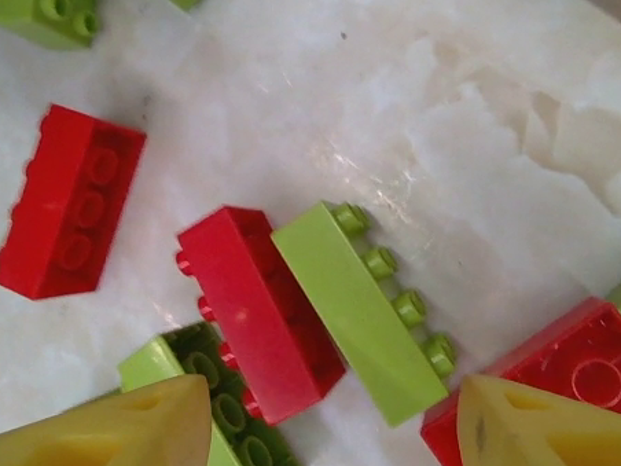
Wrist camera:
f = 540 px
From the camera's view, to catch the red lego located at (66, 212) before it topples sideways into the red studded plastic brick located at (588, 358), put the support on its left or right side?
right
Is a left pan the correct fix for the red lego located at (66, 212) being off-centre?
yes
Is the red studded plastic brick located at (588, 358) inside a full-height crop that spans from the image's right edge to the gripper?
yes
